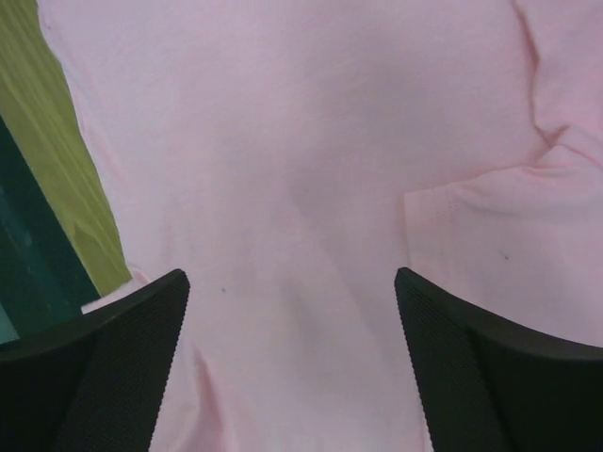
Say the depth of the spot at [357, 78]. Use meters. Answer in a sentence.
Looking through the camera, the spot at [357, 78] is about 0.193 metres away.
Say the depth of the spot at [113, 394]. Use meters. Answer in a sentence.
Looking through the camera, the spot at [113, 394] is about 0.093 metres away.
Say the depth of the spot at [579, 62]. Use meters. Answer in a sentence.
Looking through the camera, the spot at [579, 62] is about 0.157 metres away.
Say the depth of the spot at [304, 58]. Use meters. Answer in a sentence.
Looking through the camera, the spot at [304, 58] is about 0.201 metres away.
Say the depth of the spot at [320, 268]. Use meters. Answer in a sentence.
Looking through the camera, the spot at [320, 268] is about 0.223 metres away.
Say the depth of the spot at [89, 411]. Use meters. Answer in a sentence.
Looking through the camera, the spot at [89, 411] is about 0.083 metres away.
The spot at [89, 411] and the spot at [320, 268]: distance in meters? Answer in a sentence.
Taking depth into account, the spot at [89, 411] and the spot at [320, 268] are 0.153 metres apart.
